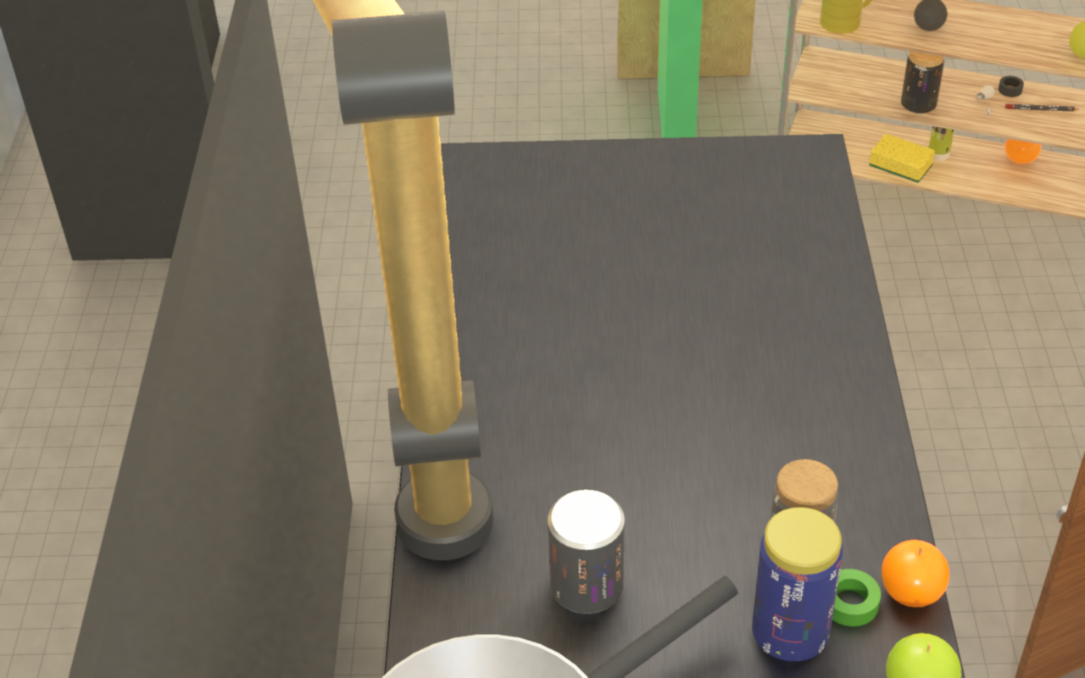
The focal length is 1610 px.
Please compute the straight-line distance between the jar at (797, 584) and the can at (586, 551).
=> 0.20m.
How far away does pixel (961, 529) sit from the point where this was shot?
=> 2.63m.
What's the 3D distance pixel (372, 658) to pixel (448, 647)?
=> 0.98m.
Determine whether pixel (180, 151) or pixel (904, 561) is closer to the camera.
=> Pixel (904, 561).
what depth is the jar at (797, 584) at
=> 1.47m.
